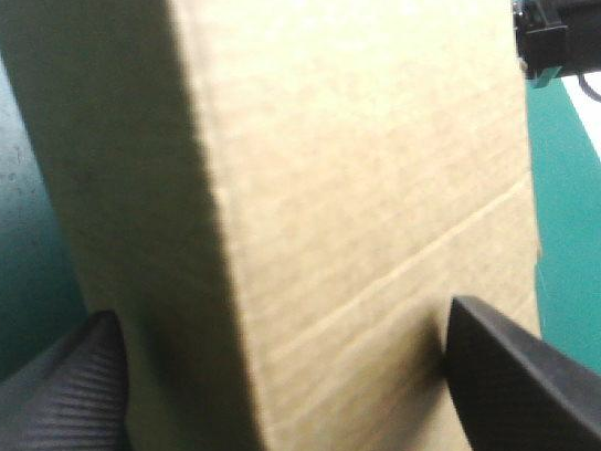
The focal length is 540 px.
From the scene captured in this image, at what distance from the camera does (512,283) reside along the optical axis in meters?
0.16

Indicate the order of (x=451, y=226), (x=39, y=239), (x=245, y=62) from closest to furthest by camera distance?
(x=245, y=62), (x=451, y=226), (x=39, y=239)

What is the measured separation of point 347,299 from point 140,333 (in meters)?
0.05

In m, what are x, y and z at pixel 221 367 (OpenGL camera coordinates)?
(-0.014, -0.025, -0.098)

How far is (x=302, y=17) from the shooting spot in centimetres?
9.2

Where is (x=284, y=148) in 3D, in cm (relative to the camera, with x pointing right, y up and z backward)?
(-0.3, 1.3, -9.1)

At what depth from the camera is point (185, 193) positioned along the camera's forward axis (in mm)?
88

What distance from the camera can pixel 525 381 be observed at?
8.9 cm

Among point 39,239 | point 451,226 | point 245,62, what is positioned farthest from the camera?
point 39,239

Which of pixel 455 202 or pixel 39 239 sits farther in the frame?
pixel 39 239

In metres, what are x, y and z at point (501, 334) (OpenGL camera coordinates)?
(0.035, -0.019, -0.099)

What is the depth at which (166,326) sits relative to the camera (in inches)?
4.49

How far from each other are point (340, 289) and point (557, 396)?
0.125 ft

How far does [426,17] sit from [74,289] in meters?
0.24

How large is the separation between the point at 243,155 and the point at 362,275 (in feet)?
0.12

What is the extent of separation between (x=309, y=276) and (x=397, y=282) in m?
0.03

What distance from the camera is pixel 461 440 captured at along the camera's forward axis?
0.460 feet

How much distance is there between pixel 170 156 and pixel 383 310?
5.4 centimetres

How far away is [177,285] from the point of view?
0.10 metres

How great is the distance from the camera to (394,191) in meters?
0.11

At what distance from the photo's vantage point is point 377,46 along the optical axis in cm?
10.7

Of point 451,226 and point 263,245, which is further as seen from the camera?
point 451,226
